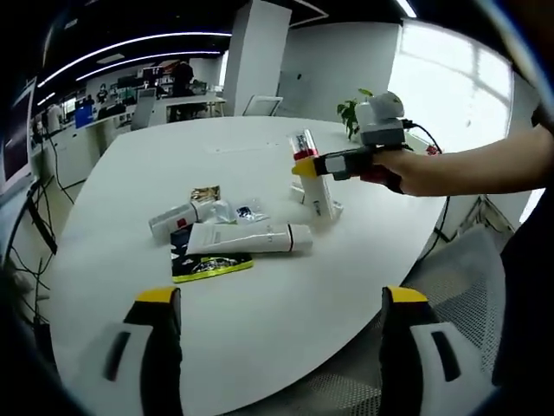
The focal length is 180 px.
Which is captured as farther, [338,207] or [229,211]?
[338,207]

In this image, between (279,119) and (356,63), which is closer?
(279,119)

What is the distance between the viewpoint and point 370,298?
0.227 meters

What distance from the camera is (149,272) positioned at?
20.1 cm

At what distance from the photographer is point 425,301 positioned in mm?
70

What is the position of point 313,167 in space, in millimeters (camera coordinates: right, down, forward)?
(49, -60, 269)

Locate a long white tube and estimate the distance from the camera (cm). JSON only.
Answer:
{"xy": [247, 238], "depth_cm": 25.9}

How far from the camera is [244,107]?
2.633 m

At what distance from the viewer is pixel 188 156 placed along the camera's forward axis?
0.505 meters

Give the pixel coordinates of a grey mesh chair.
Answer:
(450, 269)

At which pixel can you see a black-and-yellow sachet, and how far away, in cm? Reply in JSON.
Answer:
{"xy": [208, 264], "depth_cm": 23.6}

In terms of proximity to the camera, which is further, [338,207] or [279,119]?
[279,119]

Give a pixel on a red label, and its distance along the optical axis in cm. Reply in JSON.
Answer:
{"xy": [180, 221], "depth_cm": 26.3}

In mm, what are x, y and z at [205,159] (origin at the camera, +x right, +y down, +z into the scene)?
(-225, -145, 501)

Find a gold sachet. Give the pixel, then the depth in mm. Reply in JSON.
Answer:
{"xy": [205, 193], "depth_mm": 364}

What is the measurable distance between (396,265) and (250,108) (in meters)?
1.271

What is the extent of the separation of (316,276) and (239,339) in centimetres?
14.1

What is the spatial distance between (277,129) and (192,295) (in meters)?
0.876

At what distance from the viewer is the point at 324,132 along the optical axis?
1.046 metres

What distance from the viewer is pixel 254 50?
6.644 ft

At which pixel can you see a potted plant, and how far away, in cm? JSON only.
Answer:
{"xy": [351, 113], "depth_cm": 91.6}

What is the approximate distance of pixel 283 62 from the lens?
3024mm

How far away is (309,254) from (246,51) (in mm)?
3013
